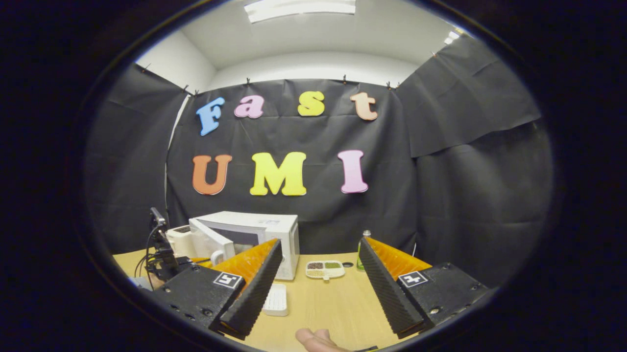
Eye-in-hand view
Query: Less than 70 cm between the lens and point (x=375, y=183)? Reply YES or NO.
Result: NO
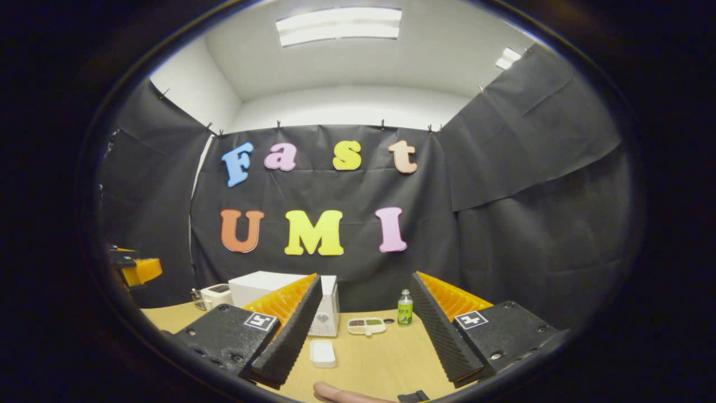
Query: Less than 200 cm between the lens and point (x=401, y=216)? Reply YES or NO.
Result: YES
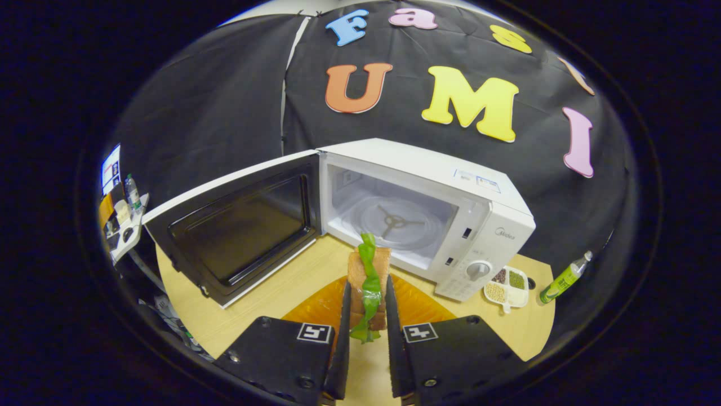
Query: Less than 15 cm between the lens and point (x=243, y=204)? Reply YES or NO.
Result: NO
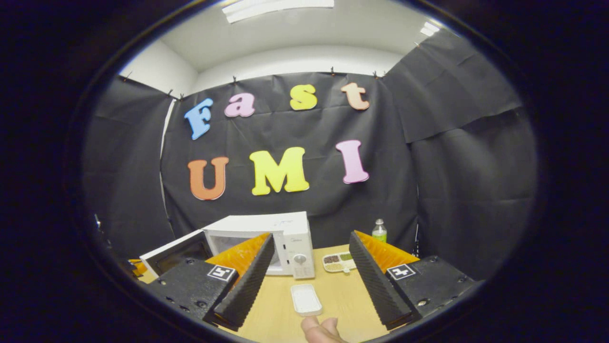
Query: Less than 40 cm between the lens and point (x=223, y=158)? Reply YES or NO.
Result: NO
